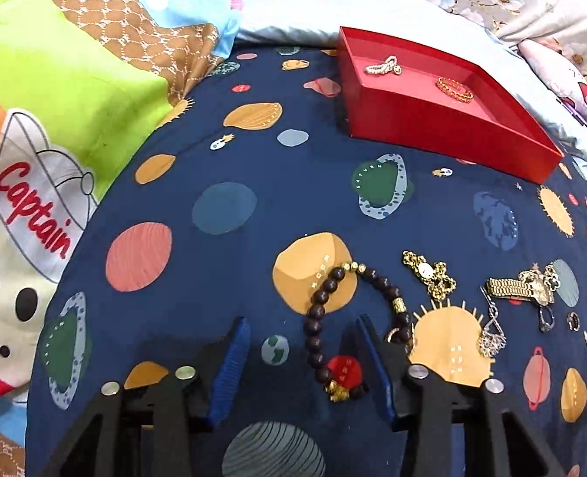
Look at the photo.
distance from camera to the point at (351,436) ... 4 inches
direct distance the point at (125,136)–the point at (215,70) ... 7 inches
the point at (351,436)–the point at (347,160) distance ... 7 inches
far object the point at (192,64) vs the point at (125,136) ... the point at (192,64)
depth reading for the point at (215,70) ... 12 inches
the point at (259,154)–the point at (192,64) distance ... 8 inches
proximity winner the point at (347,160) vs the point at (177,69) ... the point at (347,160)
